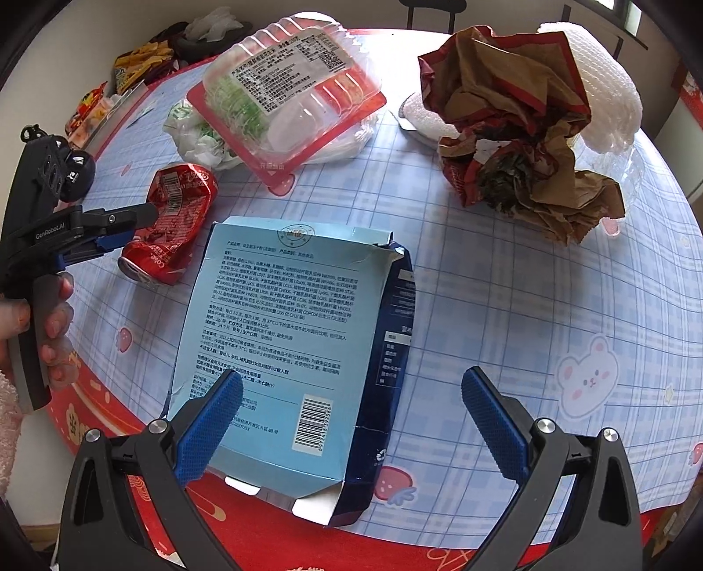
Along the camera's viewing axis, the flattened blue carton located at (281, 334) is 14 cm out.
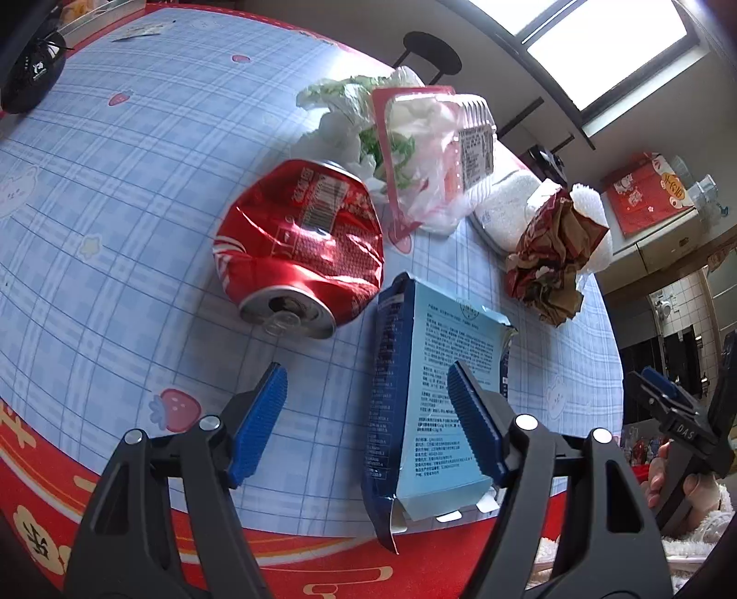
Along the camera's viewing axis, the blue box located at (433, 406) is 16 cm out.
